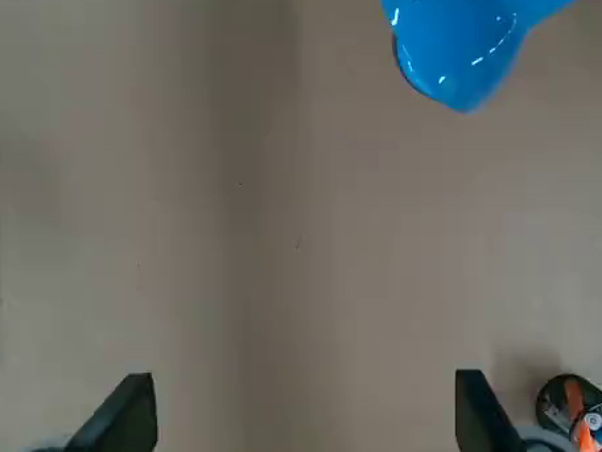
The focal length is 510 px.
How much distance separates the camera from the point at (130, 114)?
0.627 m.
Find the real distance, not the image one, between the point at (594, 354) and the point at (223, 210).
0.490 m.
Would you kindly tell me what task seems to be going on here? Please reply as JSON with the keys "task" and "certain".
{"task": "unclear; the open gripper is over a mostly empty surface and is not visibly holding anything", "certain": false}
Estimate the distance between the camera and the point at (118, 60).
0.626 m.
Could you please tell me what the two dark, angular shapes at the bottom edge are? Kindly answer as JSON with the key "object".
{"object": "gripper fingertips"}
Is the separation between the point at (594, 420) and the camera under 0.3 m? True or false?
False.
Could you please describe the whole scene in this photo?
The photo looks down on a mostly bare, beige-brown surface with soft shadows and a few tiny specks. A glossy blue object comes in from the top edge, and two dark gripper fingertips show along the bottom. In the lower right corner there is a partly visible black and orange item with a pale round detail.
